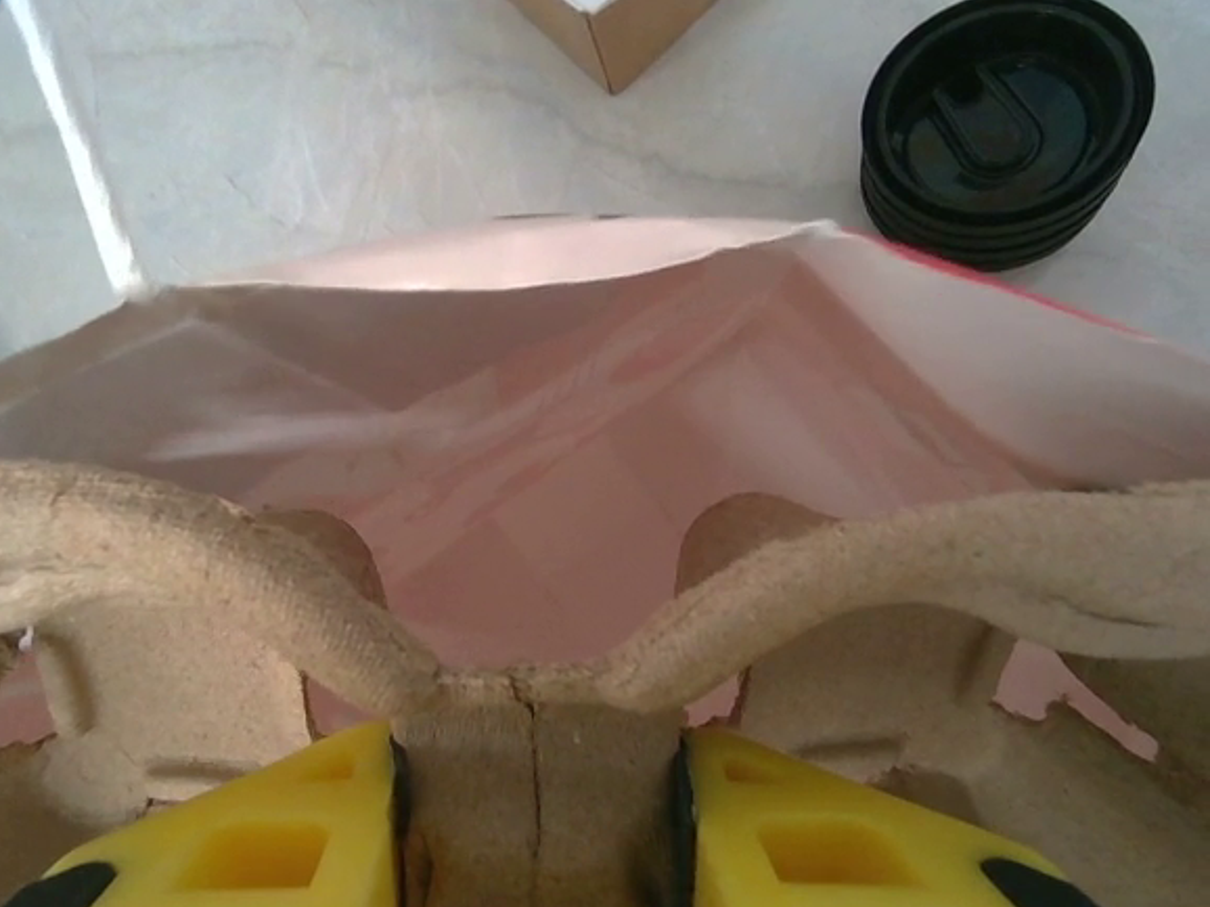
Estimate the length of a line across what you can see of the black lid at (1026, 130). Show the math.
Actual size: about 8.9 cm
Edge pixels: (875, 78), (1124, 165)
Size in the image = sqrt((1124 - 875)^2 + (165 - 78)^2) = 264 px
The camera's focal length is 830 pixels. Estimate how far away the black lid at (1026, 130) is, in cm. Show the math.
Distance = focal length * actual size / size in the image = 830 * 8.9 / 264 = 28.0 cm
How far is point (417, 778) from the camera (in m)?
0.078
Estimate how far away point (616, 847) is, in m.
0.081
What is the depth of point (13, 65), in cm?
50.8
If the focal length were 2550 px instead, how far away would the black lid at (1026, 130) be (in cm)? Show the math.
Distance = focal length * actual size / size in the image = 2550 * 8.9 / 264 = 86.0 cm
